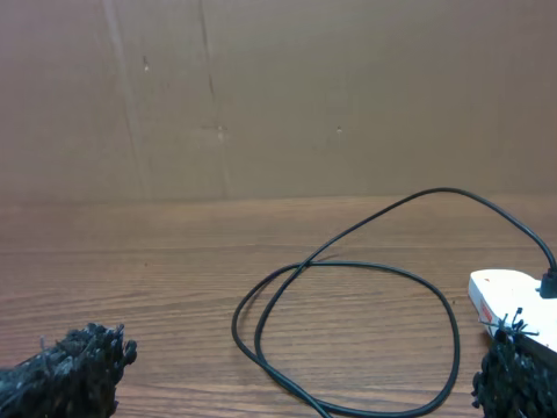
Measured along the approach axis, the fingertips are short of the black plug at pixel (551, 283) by 17cm.
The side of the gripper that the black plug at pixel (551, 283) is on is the right.
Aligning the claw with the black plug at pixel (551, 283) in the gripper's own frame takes 19cm to the right and 10cm down.
